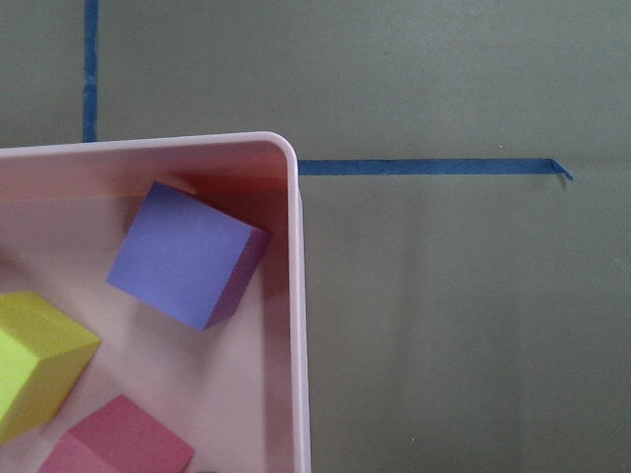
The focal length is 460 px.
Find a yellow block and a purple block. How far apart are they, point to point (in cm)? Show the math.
Yellow block: at (46, 350), depth ~ 25.9 cm
Purple block: at (187, 260), depth ~ 24.3 cm
Difference in the image plane ~ 9.9 cm
Depth difference = 25.9 - 24.3 = 1.6 cm
Total distance = sqrt(difference in the image plane**2 + depth difference**2) = sqrt(9.9**2 + 1.6**2) = 10.0 cm
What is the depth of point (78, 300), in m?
0.31
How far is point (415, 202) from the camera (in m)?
0.29
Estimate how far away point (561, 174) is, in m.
0.29
